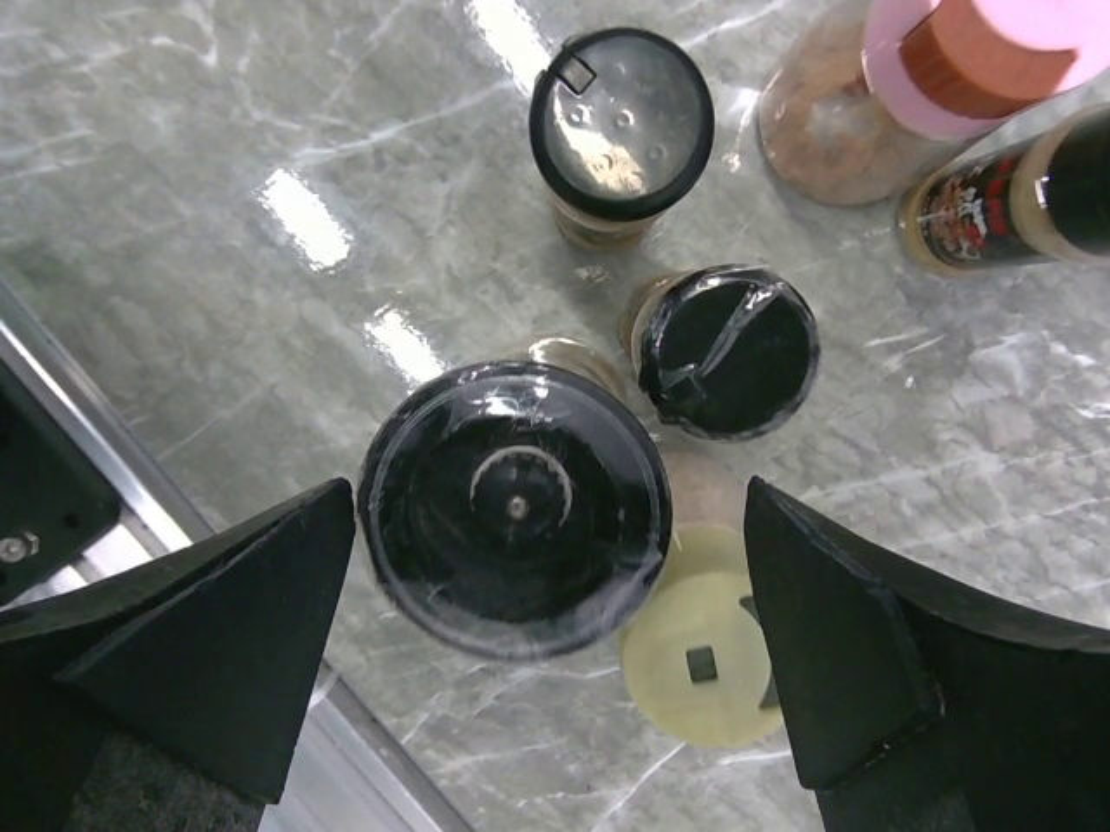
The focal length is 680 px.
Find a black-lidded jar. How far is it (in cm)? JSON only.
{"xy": [621, 104], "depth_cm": 14.6}
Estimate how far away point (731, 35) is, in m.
0.240
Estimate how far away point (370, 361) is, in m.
0.262
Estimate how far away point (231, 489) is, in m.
0.271
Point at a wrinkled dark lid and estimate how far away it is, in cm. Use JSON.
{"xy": [731, 351], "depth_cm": 15.2}
